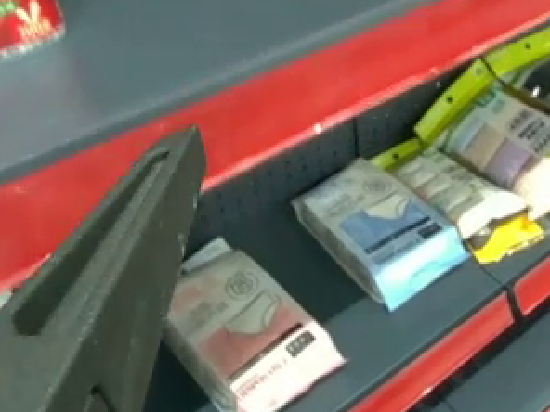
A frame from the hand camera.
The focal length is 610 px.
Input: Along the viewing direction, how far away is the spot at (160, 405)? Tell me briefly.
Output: The distance from the camera to the spot at (160, 405) is 663 mm.
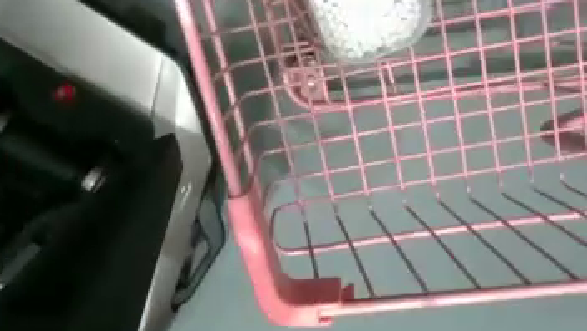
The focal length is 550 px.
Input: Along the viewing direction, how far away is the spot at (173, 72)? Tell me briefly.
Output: The distance from the camera to the spot at (173, 72) is 794 mm.
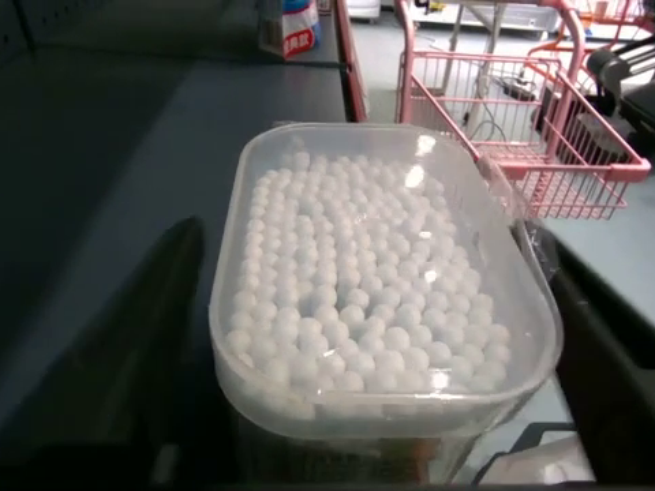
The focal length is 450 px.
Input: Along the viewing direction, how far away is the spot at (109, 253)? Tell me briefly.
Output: The distance from the camera to the spot at (109, 253) is 201 mm.
